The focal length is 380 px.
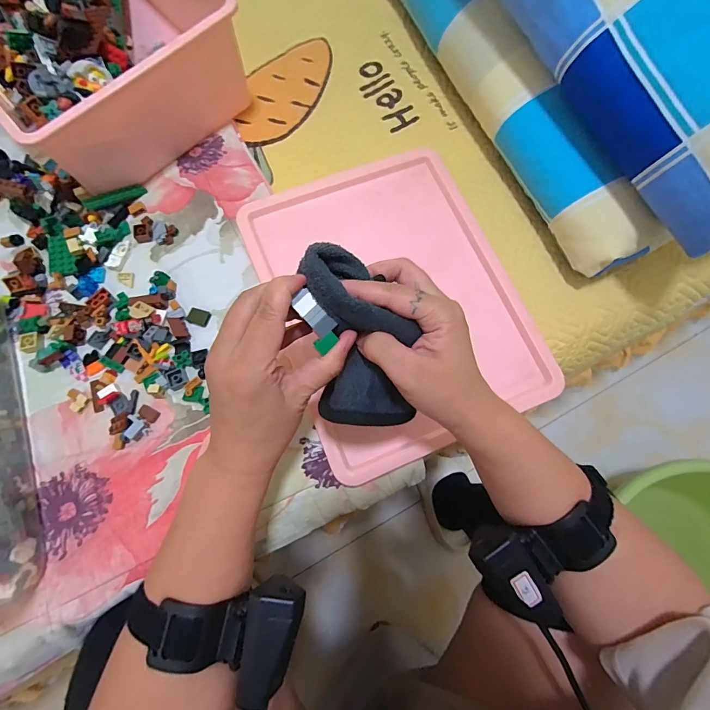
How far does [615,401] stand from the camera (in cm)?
80.0

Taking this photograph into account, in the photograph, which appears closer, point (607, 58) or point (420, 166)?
point (607, 58)

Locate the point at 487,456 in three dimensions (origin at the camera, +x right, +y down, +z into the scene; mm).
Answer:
(92, 71, 267)

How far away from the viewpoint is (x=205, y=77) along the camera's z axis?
0.401m

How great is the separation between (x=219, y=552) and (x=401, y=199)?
374 millimetres

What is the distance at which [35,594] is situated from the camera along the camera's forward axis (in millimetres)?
311

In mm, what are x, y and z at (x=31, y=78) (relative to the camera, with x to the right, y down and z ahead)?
(-304, -259, 359)

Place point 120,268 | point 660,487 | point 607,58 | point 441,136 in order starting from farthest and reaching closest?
1. point 660,487
2. point 441,136
3. point 120,268
4. point 607,58

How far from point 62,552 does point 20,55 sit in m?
0.464

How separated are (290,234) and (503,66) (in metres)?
0.267

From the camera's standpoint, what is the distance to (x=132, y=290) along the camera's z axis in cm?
39.9

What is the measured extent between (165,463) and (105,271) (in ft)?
0.701

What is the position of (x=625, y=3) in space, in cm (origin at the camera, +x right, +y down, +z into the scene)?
(20.9, -27.1, 29.4)

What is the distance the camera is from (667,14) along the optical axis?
28.5 cm

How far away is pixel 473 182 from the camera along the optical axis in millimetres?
426

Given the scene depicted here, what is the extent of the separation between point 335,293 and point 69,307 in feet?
1.006

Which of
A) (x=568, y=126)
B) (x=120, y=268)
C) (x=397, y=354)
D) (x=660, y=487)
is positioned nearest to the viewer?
(x=397, y=354)

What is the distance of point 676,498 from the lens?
80.1 centimetres

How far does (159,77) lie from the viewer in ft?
1.213

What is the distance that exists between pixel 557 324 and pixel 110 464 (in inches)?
17.60

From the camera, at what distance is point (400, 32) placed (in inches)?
18.82

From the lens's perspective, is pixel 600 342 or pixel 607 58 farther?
pixel 600 342

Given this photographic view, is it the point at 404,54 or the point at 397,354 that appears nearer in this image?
the point at 397,354
